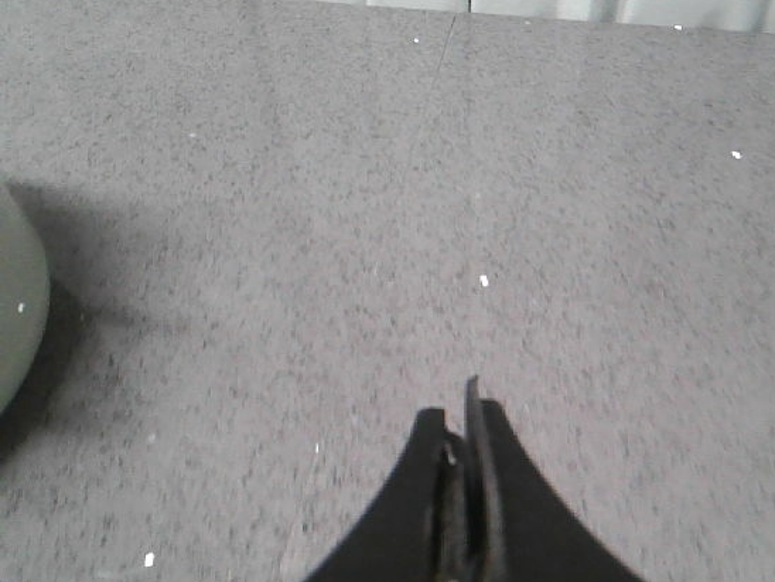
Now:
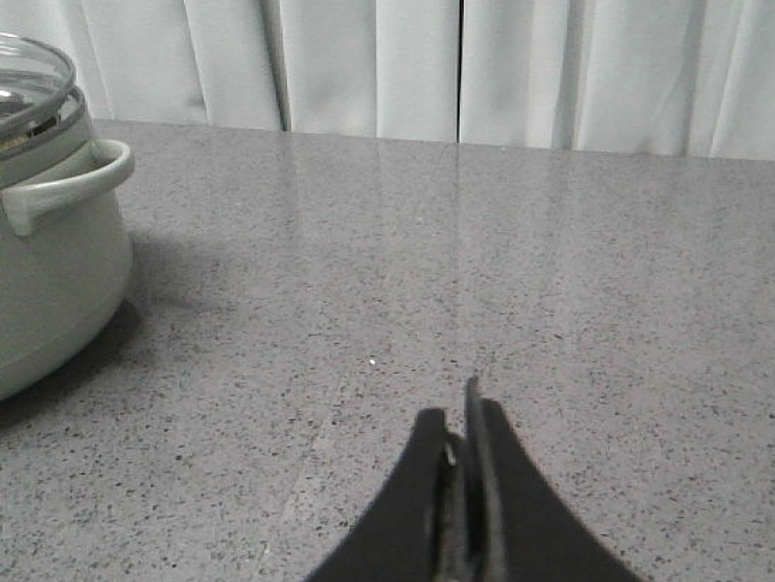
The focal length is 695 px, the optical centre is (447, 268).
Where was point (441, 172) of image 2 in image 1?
[447, 69]
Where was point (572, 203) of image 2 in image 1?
[611, 125]
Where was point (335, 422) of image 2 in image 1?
[306, 536]
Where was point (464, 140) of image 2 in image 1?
[478, 10]
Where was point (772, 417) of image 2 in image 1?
out of view
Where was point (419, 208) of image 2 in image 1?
[417, 140]
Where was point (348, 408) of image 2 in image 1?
[322, 510]
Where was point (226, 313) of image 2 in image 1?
[176, 336]
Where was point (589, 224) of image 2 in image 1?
[631, 164]
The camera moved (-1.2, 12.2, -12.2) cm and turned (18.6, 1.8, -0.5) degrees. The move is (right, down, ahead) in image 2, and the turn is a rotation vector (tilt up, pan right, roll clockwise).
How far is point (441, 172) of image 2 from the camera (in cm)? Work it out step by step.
In image 1: (447, 69)
Lens distortion: small
Corrected for the turn = (447, 69) rotated by (-18.6, -1.8, 0.5) degrees = (426, 300)
Parallax in y = 300 - 172 = 128 px
Pixels from centre = 300 - 268 = 32 px
Depth = (focal length * move down - pixels from centre * move ahead) / parallax = (695 * 12.2 - 32 * (-12.2)) / 128 = (8479 - (-390.4)) / 128 = 8869.4 / 128 = 69.3 cm
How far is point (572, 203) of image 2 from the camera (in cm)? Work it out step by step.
In image 1: (611, 125)
Lens distortion: small
Corrected for the turn = (611, 125) rotated by (-18.6, -1.8, 0.5) degrees = (586, 355)
Parallax in y = 355 - 203 = 152 px
Pixels from centre = 355 - 268 = 87 px
Depth = (focal length * move down - pixels from centre * move ahead) / parallax = (695 * 12.2 - 87 * (-12.2)) / 152 = (8479 - (-1061.4)) / 152 = 9540.4 / 152 = 62.8 cm
